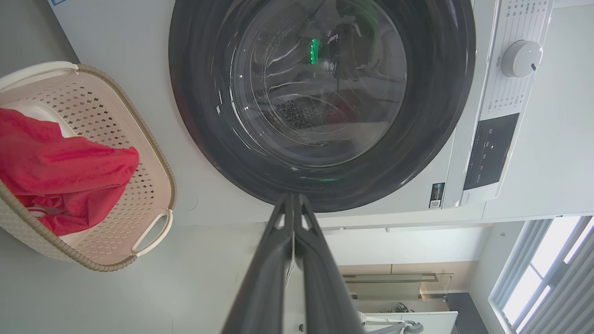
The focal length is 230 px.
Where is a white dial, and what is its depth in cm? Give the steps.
Position in the image: (521, 58)
Edge pixels: (518, 77), (524, 39)
Apparent span = √((524 - 518)² + (77 - 39)²) = 38 px
Real span ≈ 5.2 cm
Distance = focal length · real span / apparent span = 230 · 5.2 / 38 = 31.5 cm
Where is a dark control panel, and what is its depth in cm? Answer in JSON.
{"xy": [489, 150], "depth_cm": 38.8}
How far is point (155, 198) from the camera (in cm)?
41.6
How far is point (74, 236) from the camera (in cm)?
34.8
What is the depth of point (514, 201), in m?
0.450
